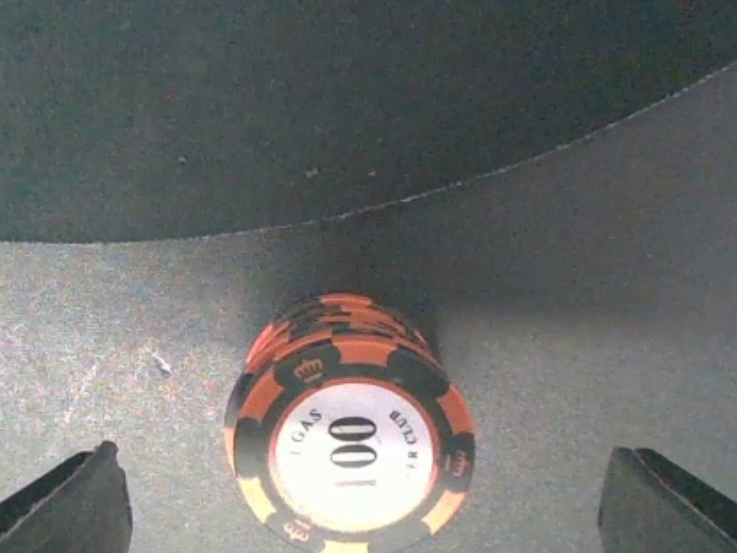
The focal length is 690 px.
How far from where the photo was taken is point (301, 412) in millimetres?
112

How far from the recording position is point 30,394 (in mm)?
142

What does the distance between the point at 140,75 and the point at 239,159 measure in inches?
0.93

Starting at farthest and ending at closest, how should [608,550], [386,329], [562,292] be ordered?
[562,292] > [386,329] > [608,550]

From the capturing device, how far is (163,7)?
4.76 inches

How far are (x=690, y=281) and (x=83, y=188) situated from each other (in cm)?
12.1

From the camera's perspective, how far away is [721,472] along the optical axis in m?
0.15

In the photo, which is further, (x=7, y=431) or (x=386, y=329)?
(x=7, y=431)

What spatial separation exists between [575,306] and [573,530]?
5.2 cm

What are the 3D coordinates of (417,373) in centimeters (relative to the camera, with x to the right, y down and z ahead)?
(0.8, 1.5, 11.1)

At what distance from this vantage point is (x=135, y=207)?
0.13 m

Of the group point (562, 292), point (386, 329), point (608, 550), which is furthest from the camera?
point (562, 292)

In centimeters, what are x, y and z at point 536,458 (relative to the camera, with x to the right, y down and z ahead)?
(3.6, 3.9, 15.0)

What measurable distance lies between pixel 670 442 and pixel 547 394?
0.03 m

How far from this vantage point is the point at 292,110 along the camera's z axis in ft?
0.41

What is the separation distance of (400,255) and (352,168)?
20mm

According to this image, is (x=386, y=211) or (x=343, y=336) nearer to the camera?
(x=343, y=336)

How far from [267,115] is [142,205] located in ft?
0.10

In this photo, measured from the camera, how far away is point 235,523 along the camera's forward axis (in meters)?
0.15

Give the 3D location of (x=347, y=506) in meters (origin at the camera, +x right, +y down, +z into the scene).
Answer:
(-0.004, 0.038, 0.116)

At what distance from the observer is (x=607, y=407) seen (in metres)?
0.15

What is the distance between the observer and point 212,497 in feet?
0.49

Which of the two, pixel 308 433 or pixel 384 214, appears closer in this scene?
pixel 308 433
